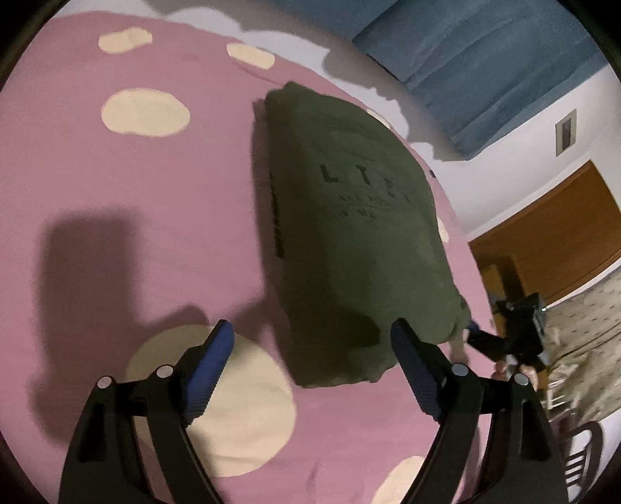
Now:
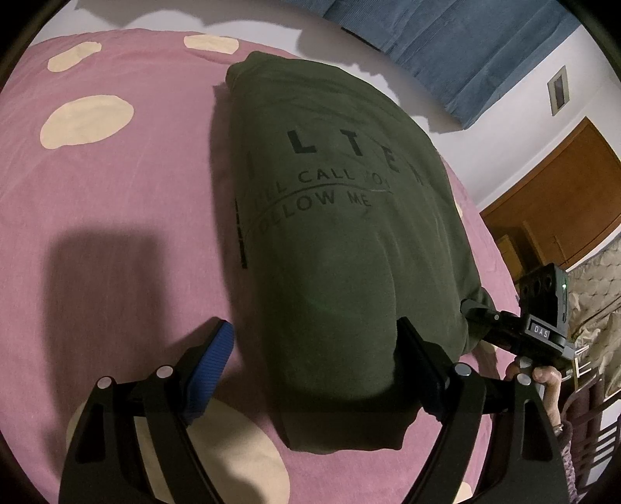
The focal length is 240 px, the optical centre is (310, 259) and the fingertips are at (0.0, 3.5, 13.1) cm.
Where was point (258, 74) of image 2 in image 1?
[295, 108]
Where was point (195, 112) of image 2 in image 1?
[240, 126]
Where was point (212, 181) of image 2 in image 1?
[254, 188]
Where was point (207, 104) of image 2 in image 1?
[249, 119]
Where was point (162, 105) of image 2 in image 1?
[213, 113]
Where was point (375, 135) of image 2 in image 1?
[381, 170]
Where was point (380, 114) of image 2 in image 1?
[387, 153]
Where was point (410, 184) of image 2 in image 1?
[404, 210]
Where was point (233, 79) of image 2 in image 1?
[273, 104]
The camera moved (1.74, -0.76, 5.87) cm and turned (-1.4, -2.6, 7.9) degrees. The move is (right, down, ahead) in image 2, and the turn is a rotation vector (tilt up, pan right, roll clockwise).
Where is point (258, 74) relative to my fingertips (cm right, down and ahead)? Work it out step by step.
In image 1: (295, 108)
Lens distortion: too large to triangulate
Depth by eye ≈ 15.0 cm
Right of the camera ≈ -4.3 cm
Down from the camera ≈ -15.4 cm
Offset = (right, down, depth) − fingertips = (-4.3, -15.4, 15.0) − (0.0, 3.5, 13.1) = (-4.3, -18.9, 1.9) cm
Would closing now pinch that exact spot? no
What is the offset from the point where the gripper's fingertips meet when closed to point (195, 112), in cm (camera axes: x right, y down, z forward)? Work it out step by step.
In image 1: (240, 126)
Lens distortion: too large to triangulate
Depth by eye ≈ 17.3 cm
Right of the camera ≈ -10.7 cm
Down from the camera ≈ -13.8 cm
Offset = (right, down, depth) − fingertips = (-10.7, -13.8, 17.3) − (0.0, 3.5, 13.1) = (-10.7, -17.3, 4.2) cm
Would closing now pinch that exact spot? no
